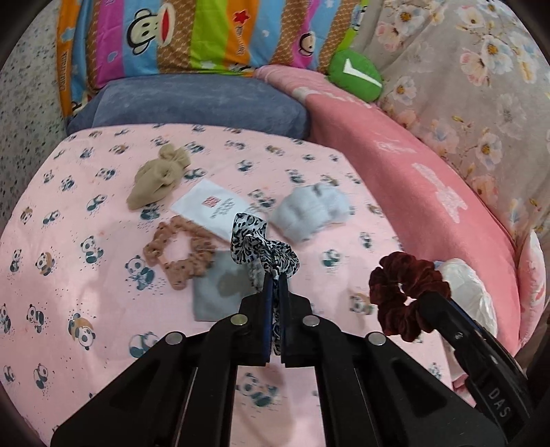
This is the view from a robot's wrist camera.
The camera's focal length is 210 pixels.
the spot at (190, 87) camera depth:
56.0 cm.
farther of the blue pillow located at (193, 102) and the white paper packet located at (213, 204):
The blue pillow.
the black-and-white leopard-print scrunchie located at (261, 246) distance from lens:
13.5 cm.
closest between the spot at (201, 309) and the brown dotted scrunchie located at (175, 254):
The spot at (201, 309).
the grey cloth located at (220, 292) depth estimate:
18.8 cm.
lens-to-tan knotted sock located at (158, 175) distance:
19.4 cm.
